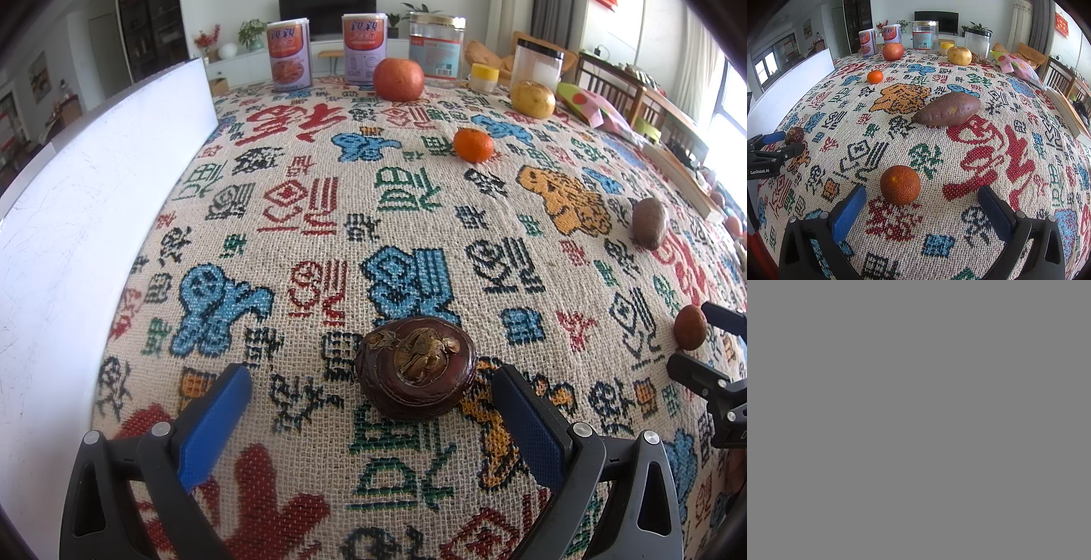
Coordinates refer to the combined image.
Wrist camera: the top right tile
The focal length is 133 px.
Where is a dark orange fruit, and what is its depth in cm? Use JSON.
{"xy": [900, 184], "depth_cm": 9.0}
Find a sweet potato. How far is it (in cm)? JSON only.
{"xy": [948, 109], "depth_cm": 13.3}
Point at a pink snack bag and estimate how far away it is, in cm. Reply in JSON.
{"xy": [1017, 66], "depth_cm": 25.7}
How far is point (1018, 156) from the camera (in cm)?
13.0
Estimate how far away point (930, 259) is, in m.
0.076
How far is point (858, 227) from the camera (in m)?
0.090
